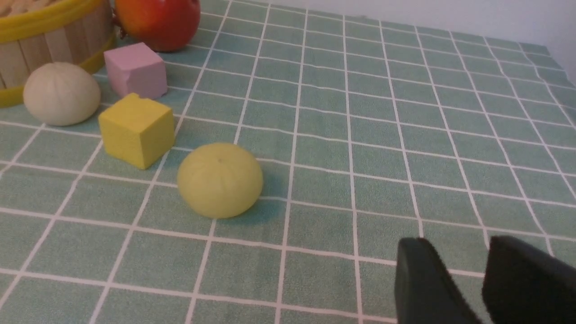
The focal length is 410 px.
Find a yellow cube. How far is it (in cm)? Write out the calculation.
Pixel: (137, 122)
Opposite edges: (101, 113), (172, 145)
Span in the image = √((172 - 101)² + (145 - 113)²) = 78 px
Real span ≈ 5.4 cm
Depth = focal length · real span / span in the image = 410 · 5.4 / 78 = 28.4 cm
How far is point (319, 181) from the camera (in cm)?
31.3
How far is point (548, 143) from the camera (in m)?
0.393
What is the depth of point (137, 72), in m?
0.328
